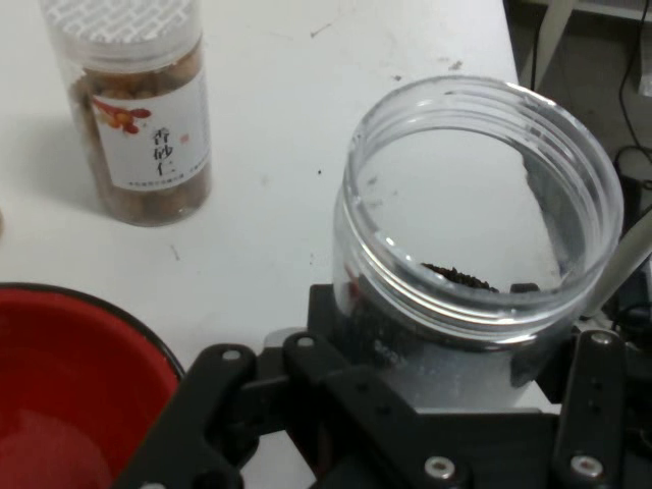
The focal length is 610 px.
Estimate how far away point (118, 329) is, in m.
0.234
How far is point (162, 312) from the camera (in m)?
0.305
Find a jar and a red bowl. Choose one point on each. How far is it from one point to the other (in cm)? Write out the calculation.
Jar: pixel (129, 55), depth ≈ 24.4 cm
Red bowl: pixel (89, 377), depth ≈ 24.8 cm
Offset in the image plane ≈ 12.9 cm
Depth offset = 24.8 − 24.4 = 0.4 cm
Straight-line distance = √(offset in the image plane² + depth offset²) = √(12.9² + 0.4²) = 12.9 cm
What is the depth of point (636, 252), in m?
0.827
